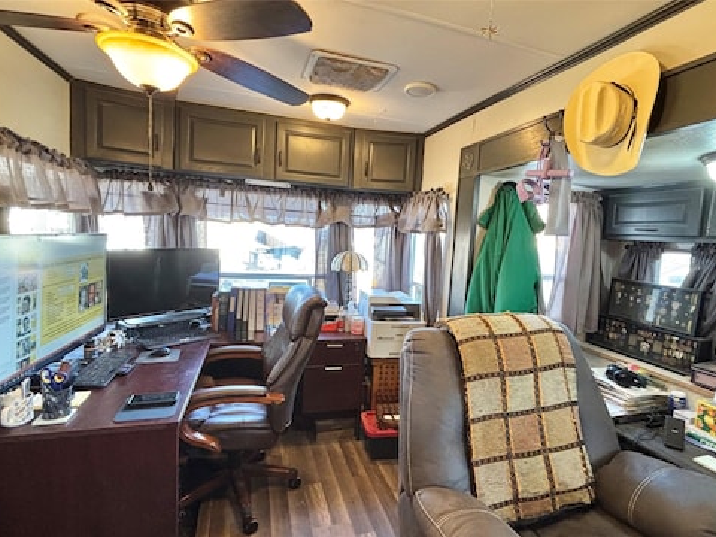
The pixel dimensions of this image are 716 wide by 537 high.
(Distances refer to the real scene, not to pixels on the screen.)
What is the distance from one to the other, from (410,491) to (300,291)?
124 centimetres

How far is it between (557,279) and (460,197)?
945 millimetres

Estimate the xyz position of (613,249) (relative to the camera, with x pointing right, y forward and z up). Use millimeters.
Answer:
(1902, 2758, 139)

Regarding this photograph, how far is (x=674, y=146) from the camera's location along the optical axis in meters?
1.45

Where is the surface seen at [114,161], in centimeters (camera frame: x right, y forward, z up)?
(-154, 254, 68)

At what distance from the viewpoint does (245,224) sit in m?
3.10

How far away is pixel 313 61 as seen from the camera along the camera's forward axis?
1.86m

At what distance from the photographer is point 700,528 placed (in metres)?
1.06

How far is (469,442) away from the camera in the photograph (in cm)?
134

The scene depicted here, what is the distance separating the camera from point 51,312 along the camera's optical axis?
1697 millimetres

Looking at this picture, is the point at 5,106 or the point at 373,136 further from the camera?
the point at 373,136

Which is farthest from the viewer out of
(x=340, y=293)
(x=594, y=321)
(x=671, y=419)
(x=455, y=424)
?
(x=340, y=293)

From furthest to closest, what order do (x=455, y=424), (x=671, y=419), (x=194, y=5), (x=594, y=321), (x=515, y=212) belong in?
(x=594, y=321) > (x=515, y=212) > (x=671, y=419) > (x=455, y=424) > (x=194, y=5)

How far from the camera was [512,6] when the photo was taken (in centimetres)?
134

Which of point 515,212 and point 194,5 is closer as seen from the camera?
point 194,5

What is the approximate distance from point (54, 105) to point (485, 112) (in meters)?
2.45

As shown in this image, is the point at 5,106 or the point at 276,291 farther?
the point at 276,291

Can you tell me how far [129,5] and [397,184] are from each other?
2184 millimetres

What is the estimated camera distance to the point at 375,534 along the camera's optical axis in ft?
6.21

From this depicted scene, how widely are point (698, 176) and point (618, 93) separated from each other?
1.13 m

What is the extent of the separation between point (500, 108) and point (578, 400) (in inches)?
61.8

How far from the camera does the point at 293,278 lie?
3263mm

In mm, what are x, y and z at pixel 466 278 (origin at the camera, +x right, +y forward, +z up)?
(698, 2429, -62)
